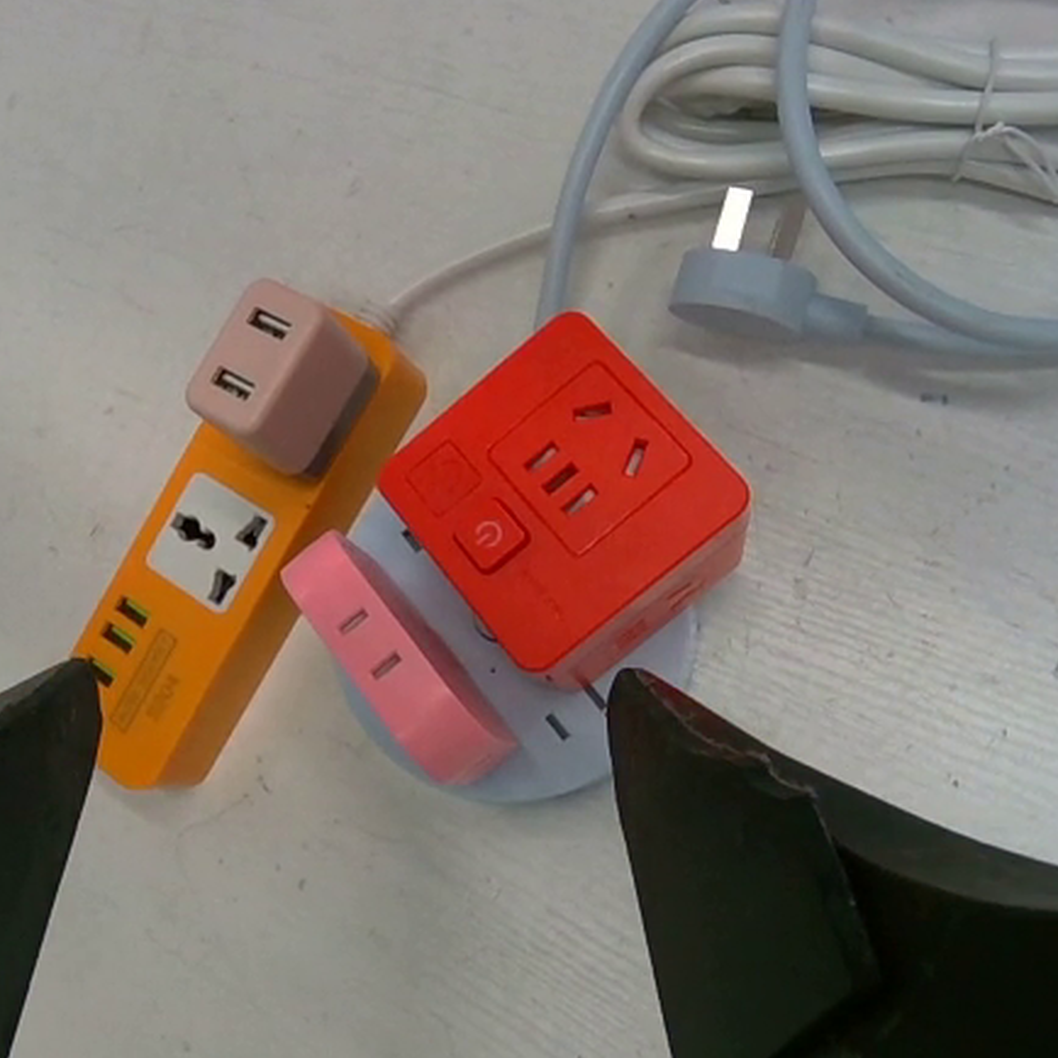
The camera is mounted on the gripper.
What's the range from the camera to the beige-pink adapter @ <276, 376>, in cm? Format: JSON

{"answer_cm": 24.0}

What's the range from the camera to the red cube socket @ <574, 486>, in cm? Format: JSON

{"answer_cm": 19.9}

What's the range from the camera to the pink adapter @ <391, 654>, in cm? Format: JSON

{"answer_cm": 20.9}

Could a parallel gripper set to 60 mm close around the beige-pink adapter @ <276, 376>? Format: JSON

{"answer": true}

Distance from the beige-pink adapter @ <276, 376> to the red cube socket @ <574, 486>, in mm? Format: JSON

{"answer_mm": 85}

